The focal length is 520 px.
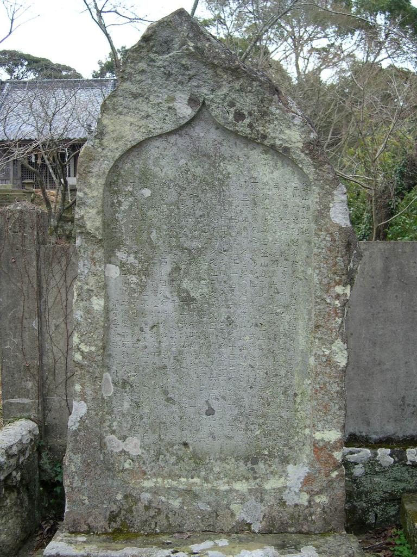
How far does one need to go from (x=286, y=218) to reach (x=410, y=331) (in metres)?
1.55

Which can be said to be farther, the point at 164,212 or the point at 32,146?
the point at 32,146

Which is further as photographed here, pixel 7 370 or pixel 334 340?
pixel 7 370

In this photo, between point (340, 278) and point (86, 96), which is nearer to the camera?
point (340, 278)

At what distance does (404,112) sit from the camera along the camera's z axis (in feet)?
24.7

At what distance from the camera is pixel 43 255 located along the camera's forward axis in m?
3.55

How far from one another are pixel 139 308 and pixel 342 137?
30.3 feet

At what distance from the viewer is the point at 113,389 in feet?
8.58

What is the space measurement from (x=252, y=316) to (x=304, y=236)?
1.55ft

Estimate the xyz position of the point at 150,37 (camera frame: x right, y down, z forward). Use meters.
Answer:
(-0.27, -1.14, 2.45)

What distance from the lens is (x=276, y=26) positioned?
36.5ft

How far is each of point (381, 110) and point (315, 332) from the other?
22.5 ft

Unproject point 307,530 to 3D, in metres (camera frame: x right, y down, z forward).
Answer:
(0.49, 1.24, 2.55)

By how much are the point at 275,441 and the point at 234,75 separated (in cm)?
180

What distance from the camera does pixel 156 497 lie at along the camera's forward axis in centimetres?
259

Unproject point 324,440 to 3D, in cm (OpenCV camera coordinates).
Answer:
(58, 80, 257)

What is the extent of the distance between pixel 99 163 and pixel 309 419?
164cm

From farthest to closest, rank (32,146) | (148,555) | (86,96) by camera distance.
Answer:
(86,96) → (32,146) → (148,555)

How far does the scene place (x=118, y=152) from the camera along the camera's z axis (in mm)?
2520

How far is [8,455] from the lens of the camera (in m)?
2.93

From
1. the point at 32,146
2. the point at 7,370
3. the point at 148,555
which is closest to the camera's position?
the point at 148,555

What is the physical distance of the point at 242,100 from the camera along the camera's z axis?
8.11ft

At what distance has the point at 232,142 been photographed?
2551 millimetres
